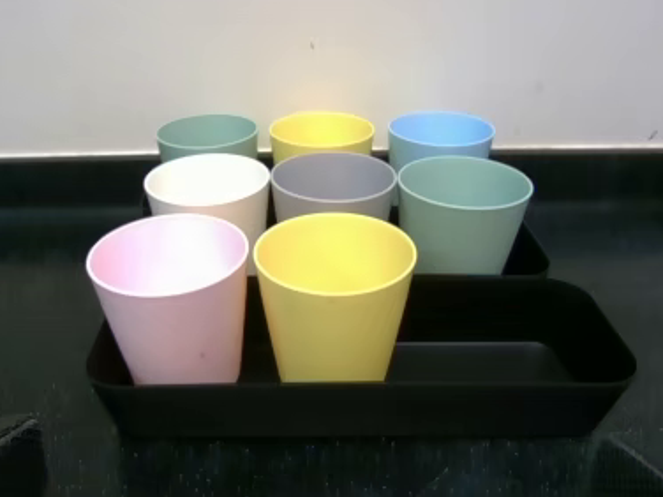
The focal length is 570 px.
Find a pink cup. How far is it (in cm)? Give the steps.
Location: (166, 263)
Endpoints: (167, 215), (167, 383)
Size in the image = 383 - 215 = 168 px
Physical size ~ 8.4 cm
Depth = focal length * physical size / size in the image = 570 * 8.4 / 168 = 28.5 cm
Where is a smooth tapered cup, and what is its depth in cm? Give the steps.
Location: (484, 212)
Endpoints: (401, 215), (522, 215)
Size in the image = 522 - 401 = 121 px
Physical size ~ 6.7 cm
Depth = focal length * physical size / size in the image = 570 * 6.7 / 121 = 31.6 cm
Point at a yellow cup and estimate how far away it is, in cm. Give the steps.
Location: (335, 258)
Endpoints: (334, 213), (337, 379)
Size in the image = sqrt((337 - 334)**2 + (379 - 213)**2) = 166 px
Physical size ~ 8.5 cm
Depth = focal length * physical size / size in the image = 570 * 8.5 / 166 = 29.2 cm
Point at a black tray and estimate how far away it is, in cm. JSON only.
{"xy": [512, 360], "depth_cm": 32.9}
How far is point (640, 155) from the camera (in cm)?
47.0
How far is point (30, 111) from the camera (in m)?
0.467
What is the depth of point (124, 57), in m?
0.443
